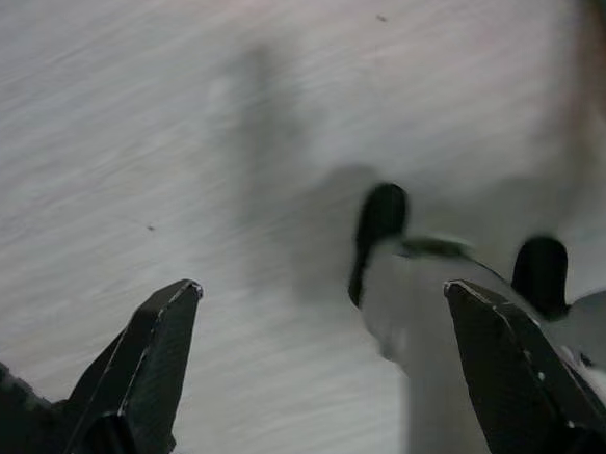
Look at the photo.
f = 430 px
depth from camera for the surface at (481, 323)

Around 9.6 cm.

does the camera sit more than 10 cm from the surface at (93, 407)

No.

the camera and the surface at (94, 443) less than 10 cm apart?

Yes.

